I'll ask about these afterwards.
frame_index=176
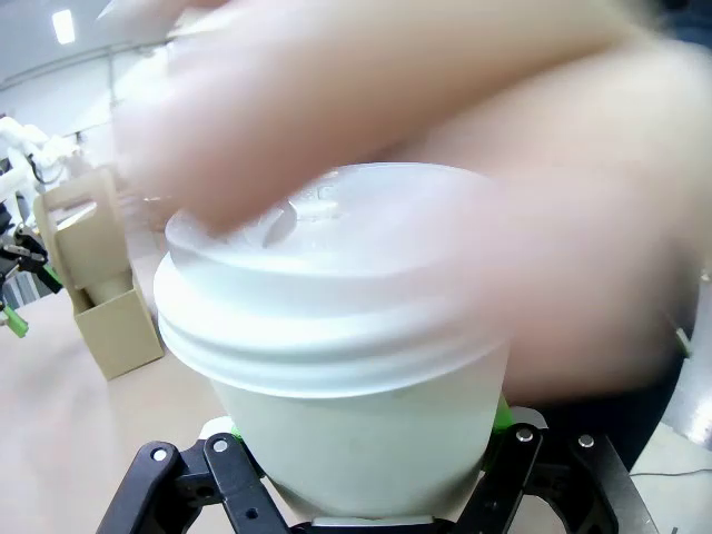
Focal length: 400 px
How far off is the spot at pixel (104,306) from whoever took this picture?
38.6 cm
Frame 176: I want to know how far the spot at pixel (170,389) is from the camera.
38.4 cm
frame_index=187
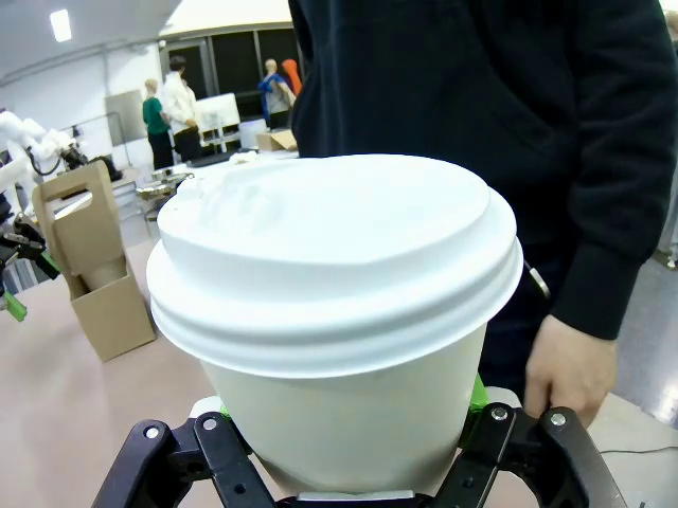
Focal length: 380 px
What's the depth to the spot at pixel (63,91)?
439.7 cm
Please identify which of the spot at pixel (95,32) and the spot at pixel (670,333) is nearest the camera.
the spot at pixel (670,333)
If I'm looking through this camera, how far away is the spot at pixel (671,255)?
208.0 cm
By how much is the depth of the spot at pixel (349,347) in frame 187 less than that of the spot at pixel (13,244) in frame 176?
32.5 cm
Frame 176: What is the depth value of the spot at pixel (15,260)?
37.6 cm
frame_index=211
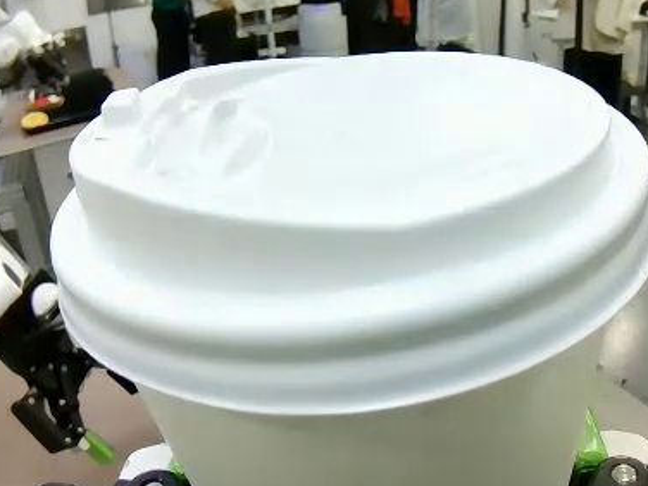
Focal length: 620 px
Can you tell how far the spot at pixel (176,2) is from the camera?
438.8 cm
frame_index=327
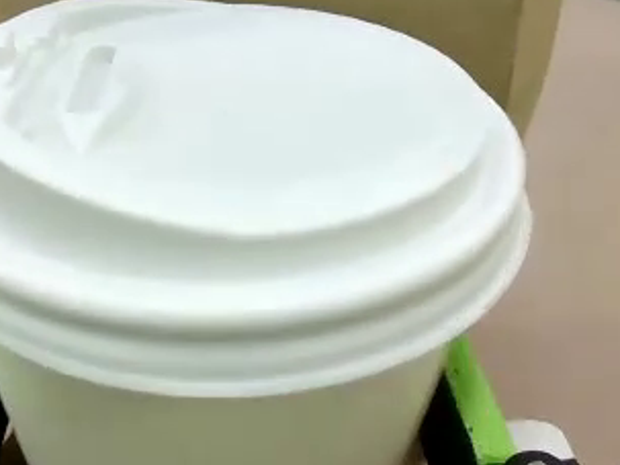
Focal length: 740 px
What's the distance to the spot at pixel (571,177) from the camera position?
42.0 cm
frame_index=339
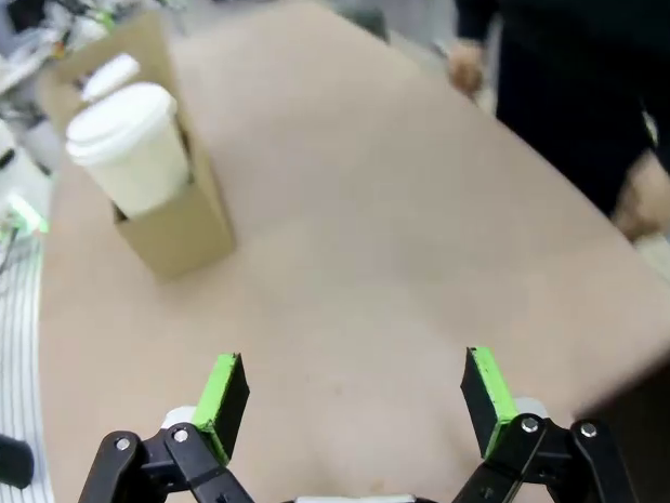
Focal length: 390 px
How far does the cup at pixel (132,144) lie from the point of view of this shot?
24.8 cm
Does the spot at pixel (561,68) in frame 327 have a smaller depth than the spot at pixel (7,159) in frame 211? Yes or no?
yes
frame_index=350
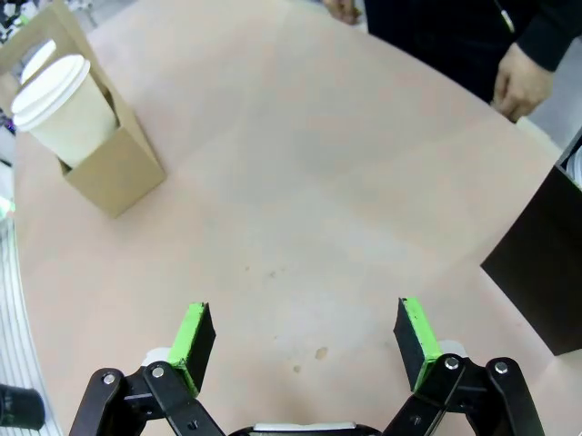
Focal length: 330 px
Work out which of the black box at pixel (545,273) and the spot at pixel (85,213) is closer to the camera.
the black box at pixel (545,273)
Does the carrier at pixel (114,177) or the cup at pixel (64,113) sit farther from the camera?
the carrier
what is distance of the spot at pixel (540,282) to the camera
18.3 cm
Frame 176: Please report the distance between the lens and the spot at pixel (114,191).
44.6 cm
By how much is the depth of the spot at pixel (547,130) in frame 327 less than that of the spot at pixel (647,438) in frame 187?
51.2 cm
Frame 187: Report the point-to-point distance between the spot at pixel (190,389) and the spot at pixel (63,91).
636.7 cm
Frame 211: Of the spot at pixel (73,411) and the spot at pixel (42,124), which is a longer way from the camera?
the spot at pixel (42,124)
